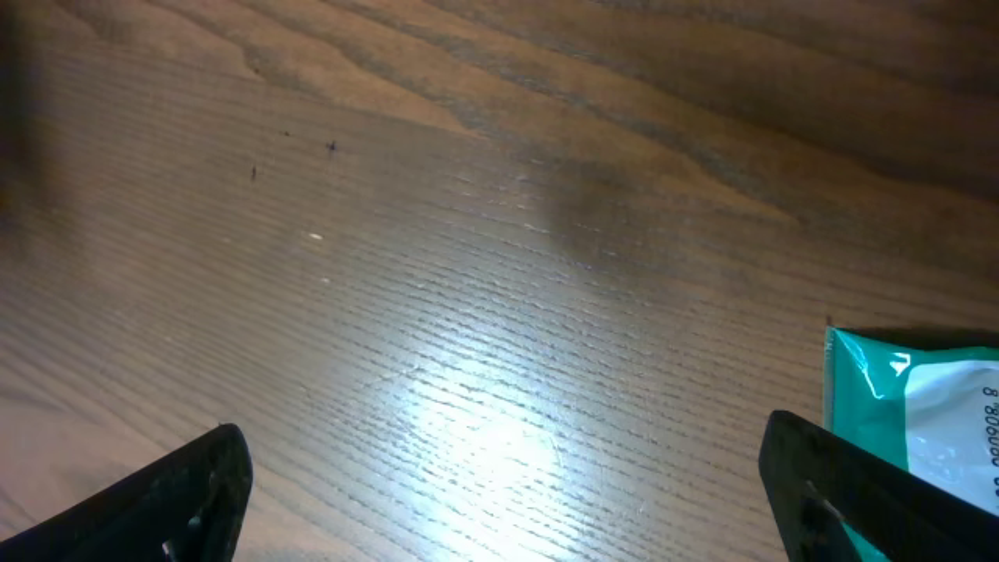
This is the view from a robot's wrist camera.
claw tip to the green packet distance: 127 millimeters
